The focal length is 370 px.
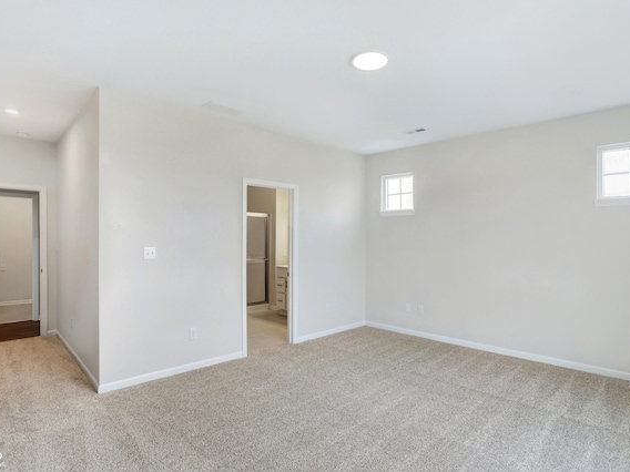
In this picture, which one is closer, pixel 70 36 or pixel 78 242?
pixel 70 36

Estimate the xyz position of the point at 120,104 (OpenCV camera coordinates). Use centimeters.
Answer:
(-171, -116, 330)

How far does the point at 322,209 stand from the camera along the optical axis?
5.07 m

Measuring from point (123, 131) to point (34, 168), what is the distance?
8.68 ft

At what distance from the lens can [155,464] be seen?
87.1 inches

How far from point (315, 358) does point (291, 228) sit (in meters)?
1.63

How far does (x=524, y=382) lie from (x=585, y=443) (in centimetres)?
101

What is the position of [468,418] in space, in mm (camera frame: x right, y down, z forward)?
(1158, 1373, 2731)

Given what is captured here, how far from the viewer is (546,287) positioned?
389 centimetres

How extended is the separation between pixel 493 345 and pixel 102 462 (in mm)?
3955

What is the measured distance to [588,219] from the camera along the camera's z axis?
3610 mm

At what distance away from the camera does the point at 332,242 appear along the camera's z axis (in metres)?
5.19

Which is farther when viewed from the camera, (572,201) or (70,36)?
(572,201)

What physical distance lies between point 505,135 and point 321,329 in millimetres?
3343

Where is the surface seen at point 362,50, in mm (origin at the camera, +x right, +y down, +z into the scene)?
(320, -1251, 2466)

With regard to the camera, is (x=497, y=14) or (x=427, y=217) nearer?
(x=497, y=14)

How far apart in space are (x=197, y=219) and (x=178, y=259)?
0.45 meters

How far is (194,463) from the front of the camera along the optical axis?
2217 mm

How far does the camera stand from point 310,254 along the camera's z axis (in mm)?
4899

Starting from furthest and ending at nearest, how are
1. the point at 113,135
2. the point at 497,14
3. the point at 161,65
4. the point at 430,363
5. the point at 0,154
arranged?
the point at 0,154
the point at 430,363
the point at 113,135
the point at 161,65
the point at 497,14

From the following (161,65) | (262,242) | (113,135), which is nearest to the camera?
(161,65)

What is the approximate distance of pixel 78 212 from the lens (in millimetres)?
3945

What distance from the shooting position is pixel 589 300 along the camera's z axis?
361 centimetres
